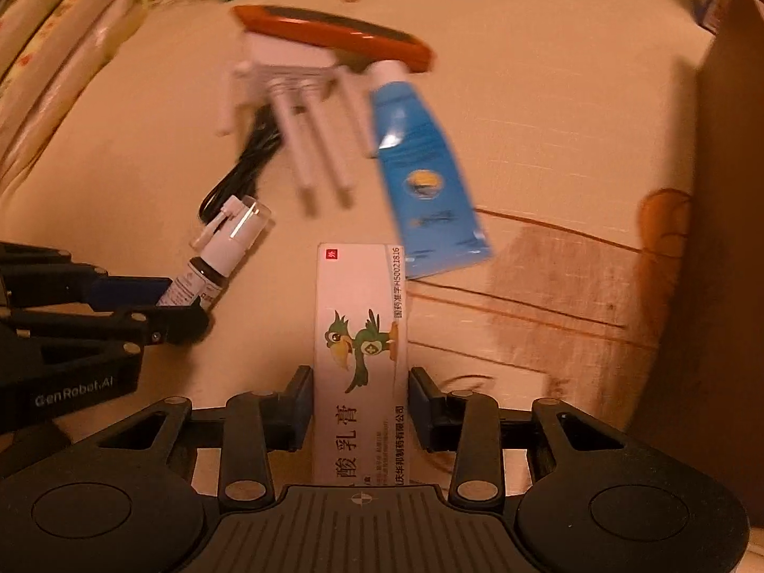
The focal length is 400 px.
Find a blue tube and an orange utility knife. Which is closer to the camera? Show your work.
Blue tube: at (442, 236), depth ≈ 20.1 cm
Orange utility knife: at (304, 25), depth ≈ 22.3 cm
Compare the depths: 20.1 < 22.3
Closer to the camera: blue tube
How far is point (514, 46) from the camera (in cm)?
24.9
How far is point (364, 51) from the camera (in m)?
0.237
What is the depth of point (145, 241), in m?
0.243
